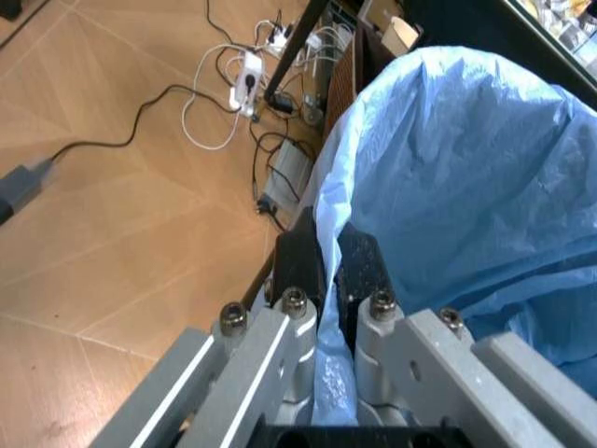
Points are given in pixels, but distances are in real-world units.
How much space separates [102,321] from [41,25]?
0.783 metres

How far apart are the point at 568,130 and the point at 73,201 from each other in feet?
3.161

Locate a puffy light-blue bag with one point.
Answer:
(466, 168)

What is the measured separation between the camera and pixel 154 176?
3.049 feet

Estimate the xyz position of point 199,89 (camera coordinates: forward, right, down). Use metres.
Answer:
(1.179, -0.384, -0.398)

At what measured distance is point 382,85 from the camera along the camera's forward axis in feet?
0.500

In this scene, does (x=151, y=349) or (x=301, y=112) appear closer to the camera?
(x=151, y=349)

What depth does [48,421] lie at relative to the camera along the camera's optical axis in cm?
59.2

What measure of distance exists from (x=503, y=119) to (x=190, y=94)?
1.156m

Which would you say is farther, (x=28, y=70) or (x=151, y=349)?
(x=28, y=70)

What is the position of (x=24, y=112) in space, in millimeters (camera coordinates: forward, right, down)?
(818, -747, -230)

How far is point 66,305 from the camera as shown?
68.4 centimetres

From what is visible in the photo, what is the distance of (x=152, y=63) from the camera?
1.119m

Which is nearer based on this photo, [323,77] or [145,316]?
[145,316]

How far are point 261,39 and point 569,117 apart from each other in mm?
1563

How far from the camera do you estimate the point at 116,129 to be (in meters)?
0.931

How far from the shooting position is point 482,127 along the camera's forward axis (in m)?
0.174

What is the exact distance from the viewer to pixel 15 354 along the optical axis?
61.1cm
